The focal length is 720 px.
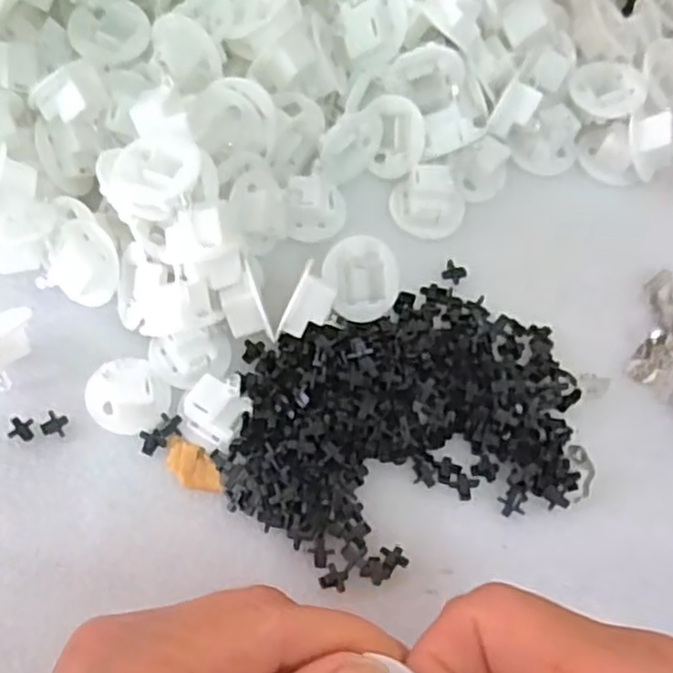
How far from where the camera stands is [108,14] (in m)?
0.319

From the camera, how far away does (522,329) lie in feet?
1.062

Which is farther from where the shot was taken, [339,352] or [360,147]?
[360,147]

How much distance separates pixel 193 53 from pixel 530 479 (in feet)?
0.688

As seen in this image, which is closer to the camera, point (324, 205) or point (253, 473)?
point (253, 473)

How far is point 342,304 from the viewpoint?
0.991 ft

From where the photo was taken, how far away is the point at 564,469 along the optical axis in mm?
292

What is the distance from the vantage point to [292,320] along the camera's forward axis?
0.282 metres

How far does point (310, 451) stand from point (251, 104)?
5.57 inches

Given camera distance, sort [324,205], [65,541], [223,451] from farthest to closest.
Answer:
[324,205] > [223,451] > [65,541]

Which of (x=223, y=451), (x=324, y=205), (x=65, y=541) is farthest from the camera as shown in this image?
(x=324, y=205)

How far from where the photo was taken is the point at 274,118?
1.040 feet

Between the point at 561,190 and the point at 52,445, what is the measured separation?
256 mm

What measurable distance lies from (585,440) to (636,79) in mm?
171

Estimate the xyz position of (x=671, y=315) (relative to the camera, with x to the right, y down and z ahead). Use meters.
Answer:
(0.138, -0.004, 0.341)

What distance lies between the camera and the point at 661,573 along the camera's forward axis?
0.282m

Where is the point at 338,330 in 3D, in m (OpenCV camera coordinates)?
(-0.001, 0.000, 0.300)

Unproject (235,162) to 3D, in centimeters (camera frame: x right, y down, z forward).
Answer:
(-4.4, -6.8, 31.3)

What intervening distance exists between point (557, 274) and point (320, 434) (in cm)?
13.8

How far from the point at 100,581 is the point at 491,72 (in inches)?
10.76

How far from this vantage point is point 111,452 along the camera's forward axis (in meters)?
0.265

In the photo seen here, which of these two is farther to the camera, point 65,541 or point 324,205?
point 324,205

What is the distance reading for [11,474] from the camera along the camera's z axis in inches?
9.95
